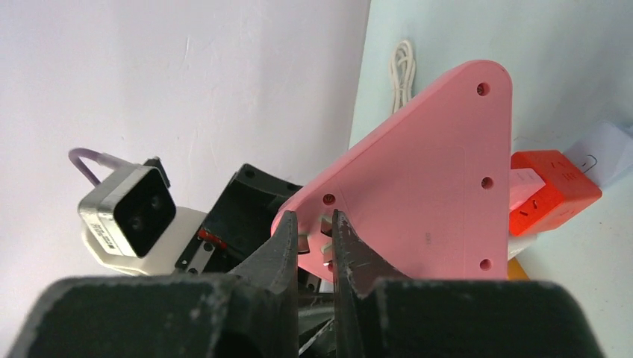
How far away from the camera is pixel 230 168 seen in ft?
2.32

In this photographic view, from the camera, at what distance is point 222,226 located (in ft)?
0.69

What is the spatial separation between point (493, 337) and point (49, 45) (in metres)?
0.69

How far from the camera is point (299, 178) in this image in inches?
31.29

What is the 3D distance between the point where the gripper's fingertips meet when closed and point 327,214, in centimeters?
0.5

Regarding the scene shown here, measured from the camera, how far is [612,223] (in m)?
0.30

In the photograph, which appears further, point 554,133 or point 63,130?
point 63,130

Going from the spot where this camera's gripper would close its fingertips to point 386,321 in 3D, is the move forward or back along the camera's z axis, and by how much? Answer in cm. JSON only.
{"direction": "back", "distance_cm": 11.6}

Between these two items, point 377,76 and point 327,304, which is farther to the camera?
point 377,76

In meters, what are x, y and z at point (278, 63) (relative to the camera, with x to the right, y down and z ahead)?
(-0.084, -0.245, 0.672)

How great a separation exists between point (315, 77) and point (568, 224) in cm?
54.5

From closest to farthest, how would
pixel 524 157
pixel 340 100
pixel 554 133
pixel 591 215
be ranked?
pixel 524 157
pixel 591 215
pixel 554 133
pixel 340 100

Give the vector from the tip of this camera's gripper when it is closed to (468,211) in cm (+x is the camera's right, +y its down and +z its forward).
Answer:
(7.4, -0.2, 0.9)

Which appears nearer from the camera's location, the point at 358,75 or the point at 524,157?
the point at 524,157

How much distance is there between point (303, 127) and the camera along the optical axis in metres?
0.75

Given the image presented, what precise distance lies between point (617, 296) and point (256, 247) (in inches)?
13.26

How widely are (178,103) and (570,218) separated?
628 mm

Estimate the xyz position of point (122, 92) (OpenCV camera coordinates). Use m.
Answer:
(-0.353, -0.158, 0.571)

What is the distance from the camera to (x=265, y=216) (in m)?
0.23

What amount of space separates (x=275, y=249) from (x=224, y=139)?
2.042 ft

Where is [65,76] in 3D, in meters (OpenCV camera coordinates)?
(-0.423, -0.173, 0.529)

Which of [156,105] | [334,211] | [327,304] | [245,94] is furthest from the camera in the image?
[245,94]

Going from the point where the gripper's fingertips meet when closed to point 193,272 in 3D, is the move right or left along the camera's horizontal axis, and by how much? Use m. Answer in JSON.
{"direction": "left", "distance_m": 0.076}

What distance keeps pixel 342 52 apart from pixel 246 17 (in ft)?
0.73

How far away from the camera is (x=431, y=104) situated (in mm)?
143

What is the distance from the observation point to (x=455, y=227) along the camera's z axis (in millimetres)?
160

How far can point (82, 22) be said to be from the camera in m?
0.51
